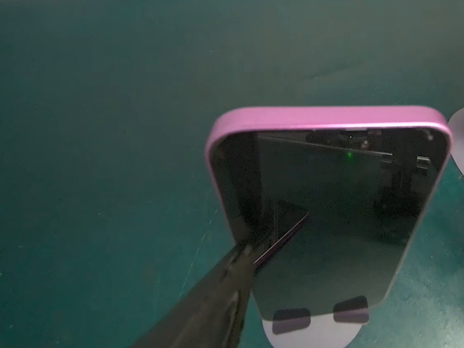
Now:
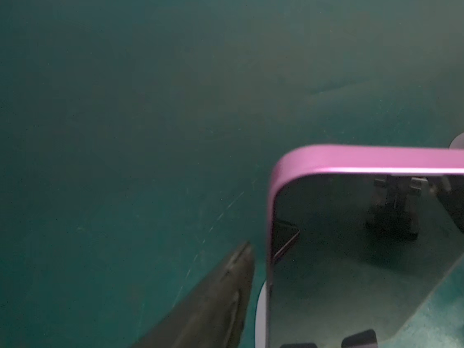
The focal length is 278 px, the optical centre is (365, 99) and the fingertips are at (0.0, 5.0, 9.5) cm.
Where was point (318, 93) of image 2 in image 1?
[313, 80]
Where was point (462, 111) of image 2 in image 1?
[463, 87]
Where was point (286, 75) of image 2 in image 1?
[281, 64]
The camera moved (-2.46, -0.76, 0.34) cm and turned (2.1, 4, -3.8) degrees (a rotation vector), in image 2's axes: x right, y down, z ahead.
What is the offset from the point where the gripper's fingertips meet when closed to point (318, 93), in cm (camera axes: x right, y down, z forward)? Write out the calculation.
Match in image 1: (313, 80)
Lens distortion: small
Without the rotation = (313, 80) rotated by (-2.1, -4, 3.8) degrees = (294, 86)
Disparity in x = 294 - 318 = -24 px
Pixels from centre = 294 - 365 = -71 px
Depth = (focal length * move right - pixels from centre * move ahead) / disparity = (278 * (-2.46) - (-71) * 0.34) / (-24) = (-683.88 - (-24.14)) / (-24) = -659.74 / (-24) = 27.5 cm
Right of the camera = (x - centre x) * depth / focal length = (318 - 365) * 27.5 / 278 = -4.6 cm
Down from the camera = (y - centre y) * depth / focal length = (93 - 99) * 27.5 / 278 = -0.6 cm
From the fingertips = (right, down, depth) - fingertips = (-4.6, -0.6, 27.5) - (0.0, 5.0, 9.5) = (-4.6, -5.6, 18.0) cm
If I closed now, would that point be between the fingertips? no
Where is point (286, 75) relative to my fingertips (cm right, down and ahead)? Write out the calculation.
Match in image 1: (281, 64)
Lens distortion: small
Without the rotation = (281, 64) rotated by (-2.1, -4, 3.8) degrees = (262, 67)
Disparity in x = 262 - 286 = -24 px
Pixels from centre = 262 - 365 = -103 px
Depth = (focal length * move right - pixels from centre * move ahead) / disparity = (278 * (-2.46) - (-103) * 0.34) / (-24) = (-683.88 - (-35.02)) / (-24) = -648.86 / (-24) = 27.0 cm
Right of the camera = (x - centre x) * depth / focal length = (286 - 365) * 27.0 / 278 = -7.7 cm
Down from the camera = (y - centre y) * depth / focal length = (75 - 99) * 27.0 / 278 = -2.3 cm
From the fingertips = (right, down, depth) - fingertips = (-7.7, -2.3, 27.0) - (0.0, 5.0, 9.5) = (-7.7, -7.3, 17.5) cm
If I closed now, would that point be between the fingertips? no
